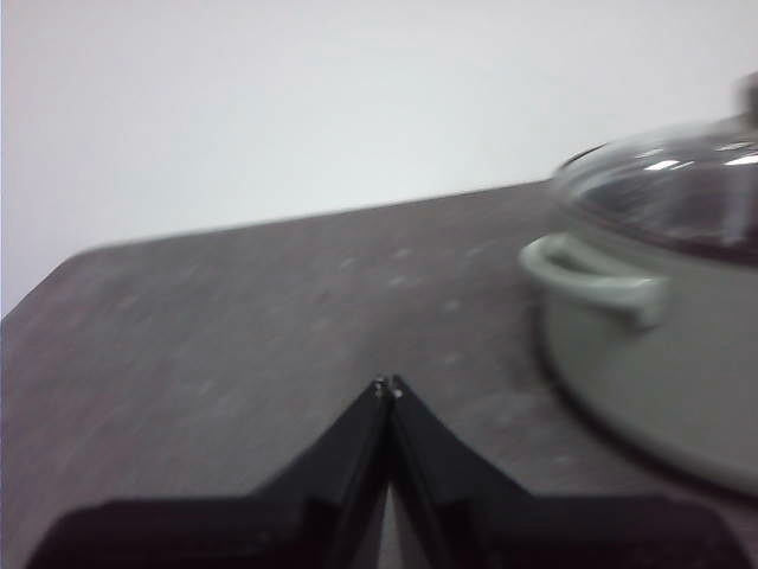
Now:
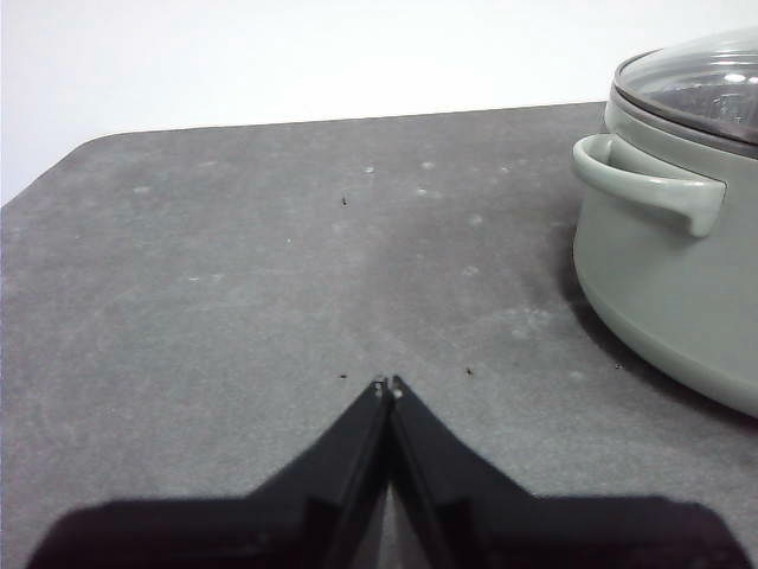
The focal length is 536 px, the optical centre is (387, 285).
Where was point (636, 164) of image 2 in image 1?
[584, 262]
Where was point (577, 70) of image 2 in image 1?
[531, 153]
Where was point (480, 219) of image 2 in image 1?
[456, 305]
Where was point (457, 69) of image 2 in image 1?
[421, 160]
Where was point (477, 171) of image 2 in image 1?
[449, 256]
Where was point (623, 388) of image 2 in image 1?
[606, 467]
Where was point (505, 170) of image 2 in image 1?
[474, 253]
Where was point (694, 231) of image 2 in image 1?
[643, 322]
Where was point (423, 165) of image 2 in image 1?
[396, 254]
